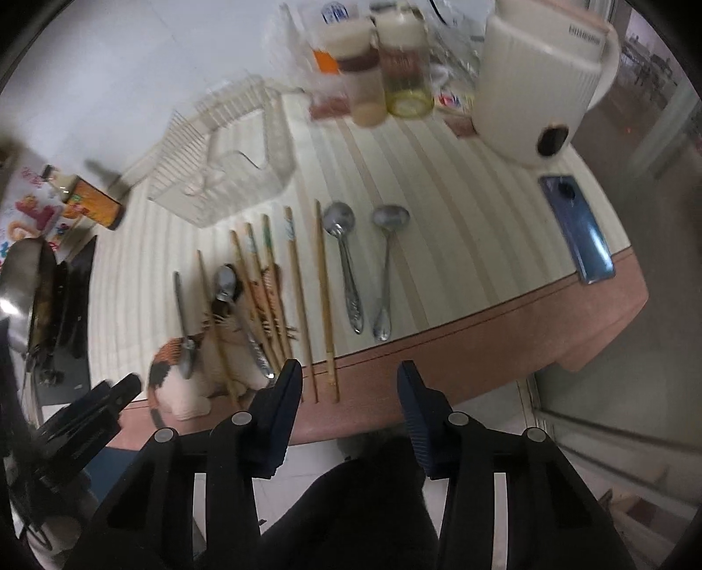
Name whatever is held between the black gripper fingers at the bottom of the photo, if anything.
Nothing

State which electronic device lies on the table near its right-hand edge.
A phone lies near the table's right-hand edge.

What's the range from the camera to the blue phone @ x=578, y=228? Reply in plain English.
The estimated depth of the blue phone @ x=578, y=228 from the camera is 0.237 metres.

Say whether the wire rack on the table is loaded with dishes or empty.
The rack is empty.

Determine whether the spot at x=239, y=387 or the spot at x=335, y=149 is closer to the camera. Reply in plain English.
Checking the spot at x=239, y=387 against the spot at x=335, y=149, the one with less depth is the spot at x=239, y=387.

